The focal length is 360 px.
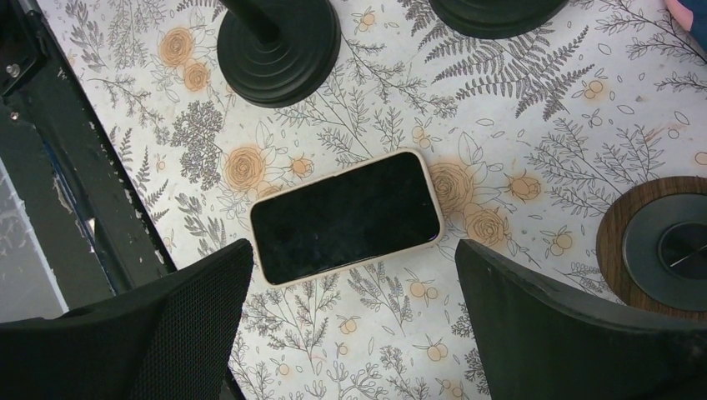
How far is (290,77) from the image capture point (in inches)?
11.59

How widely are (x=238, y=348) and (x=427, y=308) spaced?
0.542 feet

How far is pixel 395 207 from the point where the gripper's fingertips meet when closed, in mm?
122

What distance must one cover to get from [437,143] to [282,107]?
0.448ft

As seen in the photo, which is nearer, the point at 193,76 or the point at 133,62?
the point at 193,76

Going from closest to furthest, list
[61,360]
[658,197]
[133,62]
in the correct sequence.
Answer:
[61,360]
[658,197]
[133,62]

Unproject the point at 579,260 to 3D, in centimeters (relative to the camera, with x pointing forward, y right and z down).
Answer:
(24.2, 15.0, 3.8)

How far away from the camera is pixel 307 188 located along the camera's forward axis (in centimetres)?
28.7

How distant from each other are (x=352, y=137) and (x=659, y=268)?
8.86 inches

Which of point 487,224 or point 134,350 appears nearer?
point 134,350

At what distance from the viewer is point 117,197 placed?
35.3cm

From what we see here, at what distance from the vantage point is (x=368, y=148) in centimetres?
28.8

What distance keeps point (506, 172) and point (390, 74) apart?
0.387 ft

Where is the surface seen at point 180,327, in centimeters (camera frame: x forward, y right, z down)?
(9.0, -4.4, 3.1)

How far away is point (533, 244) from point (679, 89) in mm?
137

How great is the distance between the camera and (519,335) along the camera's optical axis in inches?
3.69

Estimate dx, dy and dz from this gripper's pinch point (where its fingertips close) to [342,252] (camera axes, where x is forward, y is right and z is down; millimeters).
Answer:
(126, -10, 19)

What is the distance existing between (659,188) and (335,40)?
253mm

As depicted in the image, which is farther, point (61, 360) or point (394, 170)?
point (394, 170)

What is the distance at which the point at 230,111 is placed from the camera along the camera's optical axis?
0.326 m

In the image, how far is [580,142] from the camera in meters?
0.247

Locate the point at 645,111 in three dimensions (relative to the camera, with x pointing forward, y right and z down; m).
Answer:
(0.238, 0.193, -0.062)

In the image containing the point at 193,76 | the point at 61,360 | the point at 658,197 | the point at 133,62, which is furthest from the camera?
the point at 133,62

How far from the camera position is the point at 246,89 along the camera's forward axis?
307 millimetres

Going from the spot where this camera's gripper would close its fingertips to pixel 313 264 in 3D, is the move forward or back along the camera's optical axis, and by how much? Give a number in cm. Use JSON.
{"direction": "forward", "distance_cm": 13.1}

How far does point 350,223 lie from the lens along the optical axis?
27.5 centimetres

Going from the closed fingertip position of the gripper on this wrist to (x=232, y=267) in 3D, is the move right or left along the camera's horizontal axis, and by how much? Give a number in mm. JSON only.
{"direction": "left", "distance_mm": 43}
